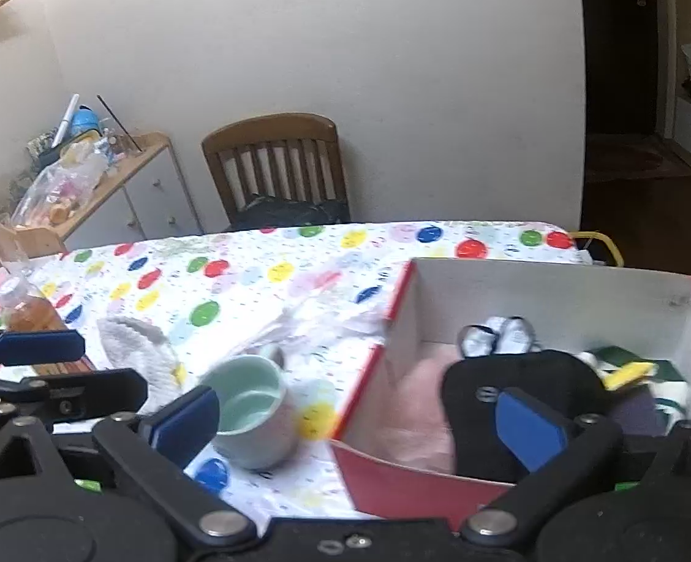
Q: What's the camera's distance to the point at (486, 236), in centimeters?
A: Around 60.5 centimeters.
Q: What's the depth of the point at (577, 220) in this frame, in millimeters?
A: It's roughly 1339 millimeters from the lens.
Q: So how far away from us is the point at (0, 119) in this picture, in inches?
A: 38.4 inches or so.
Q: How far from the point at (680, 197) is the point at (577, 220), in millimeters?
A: Just about 1166 millimeters.
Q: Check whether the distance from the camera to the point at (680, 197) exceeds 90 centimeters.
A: Yes
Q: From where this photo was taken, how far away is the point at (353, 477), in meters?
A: 0.285 meters.
